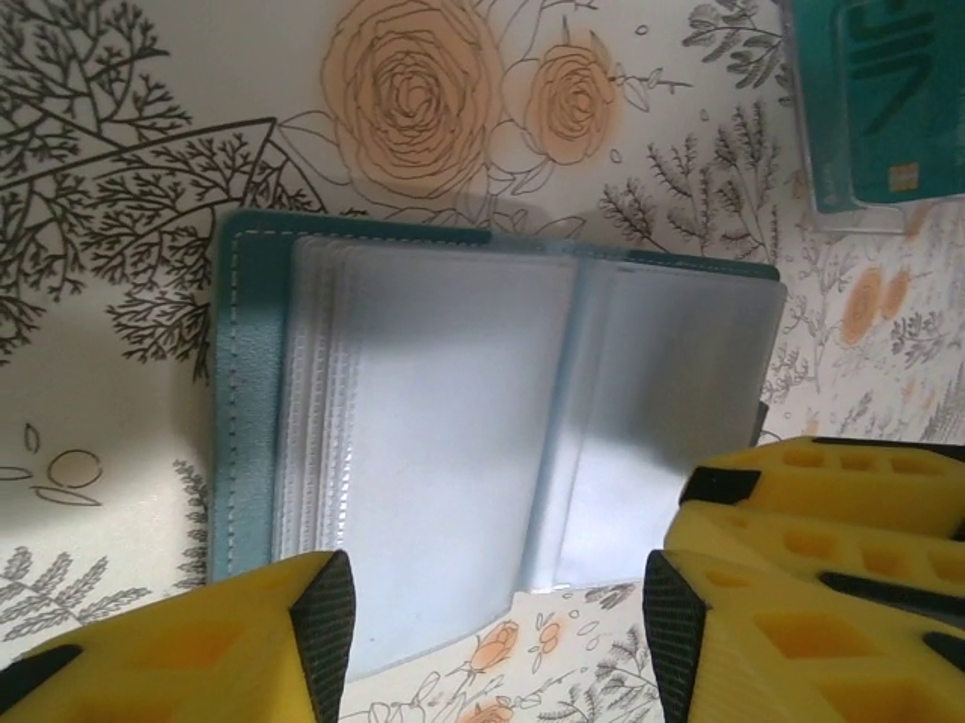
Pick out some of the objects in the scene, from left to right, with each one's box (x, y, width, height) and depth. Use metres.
1. teal card holder: [210, 211, 576, 467], 0.129 m
2. teal plastic card: [790, 0, 175, 214], 0.178 m

